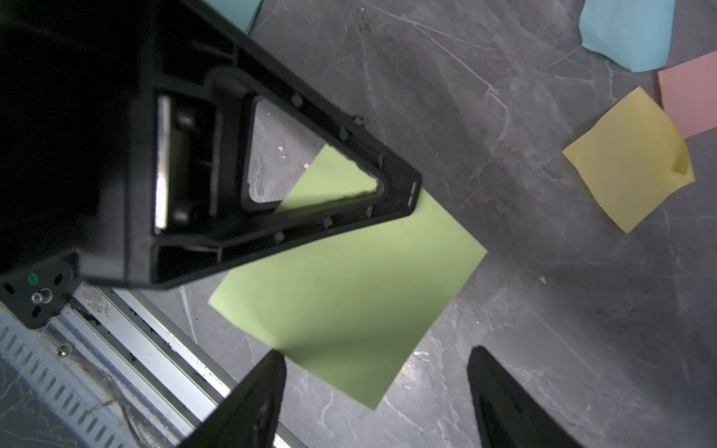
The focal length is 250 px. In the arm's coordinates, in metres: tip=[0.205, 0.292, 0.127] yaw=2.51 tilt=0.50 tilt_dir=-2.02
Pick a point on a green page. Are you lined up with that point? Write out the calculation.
Green page: pixel (342, 301)
Where the gripper would land: (370, 357)
Gap right in the image: about -0.010 m
Gap up in the image: about 0.022 m
Image right, in the arm's axes = (cos(yaw), sin(yaw)) = (cos(2.51), sin(2.51)) = (-0.807, 0.590)
Image up, in the arm's axes = (-sin(yaw), cos(yaw)) = (-0.590, -0.807)
Move = gap right * image right + gap up * image up = -0.010 * (-0.807, 0.590) + 0.022 * (-0.590, -0.807) = (-0.005, -0.024) m
Target = tip + move = (0.205, 0.292) + (-0.005, -0.024) = (0.200, 0.268) m
Length of the move = sqrt((-0.005)^2 + (-0.024)^2) = 0.025 m
Lined up (within 0.02 m)? 0.025 >= 0.02, so no
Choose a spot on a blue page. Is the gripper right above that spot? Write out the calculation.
Blue page: pixel (626, 28)
Where the gripper would land: (370, 357)
Gap right in the image: about 0.183 m
Gap up in the image: about 0.191 m
Image right, in the arm's axes = (cos(yaw), sin(yaw)) = (cos(2.51), sin(2.51)) = (-0.807, 0.590)
Image up, in the arm's axes = (-sin(yaw), cos(yaw)) = (-0.590, -0.807)
Move = gap right * image right + gap up * image up = 0.183 * (-0.807, 0.590) + 0.191 * (-0.590, -0.807) = (-0.260, -0.046) m
Target = tip + move = (0.205, 0.292) + (-0.260, -0.046) = (-0.055, 0.246) m
Length of the move = sqrt((-0.260)^2 + (-0.046)^2) = 0.264 m
Lined up (within 0.02 m)? 0.264 >= 0.02, so no
